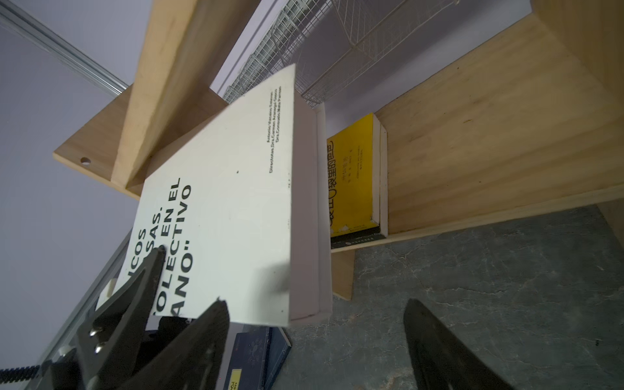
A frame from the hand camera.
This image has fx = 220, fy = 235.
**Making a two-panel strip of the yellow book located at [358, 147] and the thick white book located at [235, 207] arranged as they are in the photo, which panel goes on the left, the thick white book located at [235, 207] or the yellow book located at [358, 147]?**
The thick white book.

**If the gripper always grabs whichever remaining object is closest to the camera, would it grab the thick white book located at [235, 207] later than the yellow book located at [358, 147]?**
No.

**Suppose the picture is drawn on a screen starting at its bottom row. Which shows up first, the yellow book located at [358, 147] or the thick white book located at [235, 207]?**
The thick white book.

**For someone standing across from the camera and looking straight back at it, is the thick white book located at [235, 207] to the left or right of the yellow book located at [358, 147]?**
Right.

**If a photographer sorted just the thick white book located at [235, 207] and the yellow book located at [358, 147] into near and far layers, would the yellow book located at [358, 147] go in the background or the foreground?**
The background.

